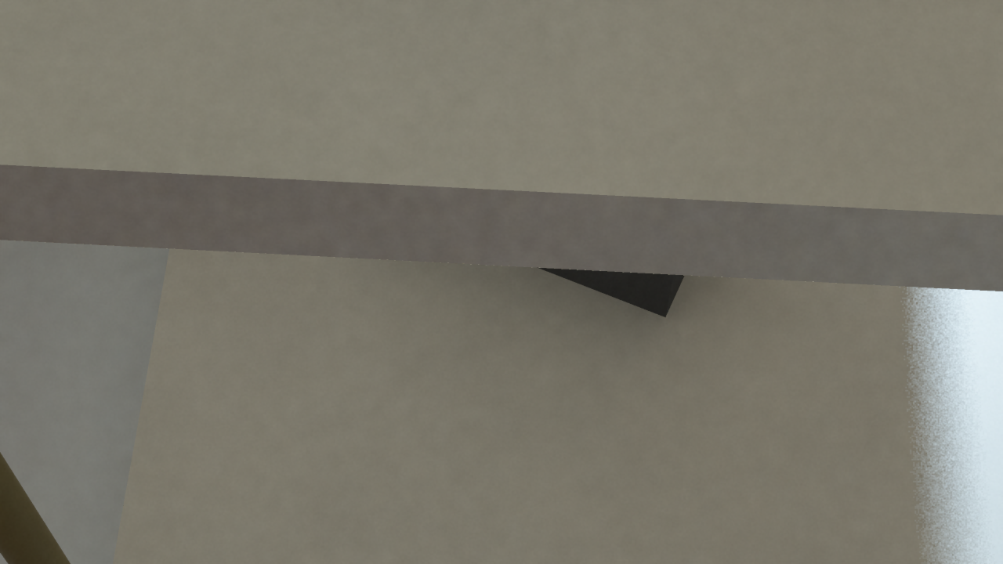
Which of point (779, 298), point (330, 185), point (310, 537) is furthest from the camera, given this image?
point (779, 298)

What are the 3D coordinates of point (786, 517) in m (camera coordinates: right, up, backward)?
(0.063, -0.052, -0.373)

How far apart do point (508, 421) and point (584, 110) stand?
0.19m

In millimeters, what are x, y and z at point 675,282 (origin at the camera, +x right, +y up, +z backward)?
(40, 0, -388)

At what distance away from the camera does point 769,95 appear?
0.20 metres

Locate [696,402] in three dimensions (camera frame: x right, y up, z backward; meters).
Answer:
(0.045, -0.028, -0.387)

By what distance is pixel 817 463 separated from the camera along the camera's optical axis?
37.9 cm

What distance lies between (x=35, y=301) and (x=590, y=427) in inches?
5.64

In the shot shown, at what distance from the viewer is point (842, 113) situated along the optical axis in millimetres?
198

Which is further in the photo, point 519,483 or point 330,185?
point 519,483

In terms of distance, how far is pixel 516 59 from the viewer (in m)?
0.20

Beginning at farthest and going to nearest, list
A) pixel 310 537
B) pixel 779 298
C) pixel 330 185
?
1. pixel 779 298
2. pixel 310 537
3. pixel 330 185

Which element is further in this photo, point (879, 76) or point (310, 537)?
point (310, 537)

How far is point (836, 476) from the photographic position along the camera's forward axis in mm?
378

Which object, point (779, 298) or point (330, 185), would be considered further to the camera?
point (779, 298)

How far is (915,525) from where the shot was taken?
372 mm

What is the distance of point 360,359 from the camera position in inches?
15.43

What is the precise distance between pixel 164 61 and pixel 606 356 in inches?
8.14

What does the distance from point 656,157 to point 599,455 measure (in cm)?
19.3

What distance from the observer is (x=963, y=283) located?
0.20 m

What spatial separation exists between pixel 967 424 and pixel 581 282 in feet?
0.31

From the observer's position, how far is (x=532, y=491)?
376 mm

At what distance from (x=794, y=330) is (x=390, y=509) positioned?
0.10 meters
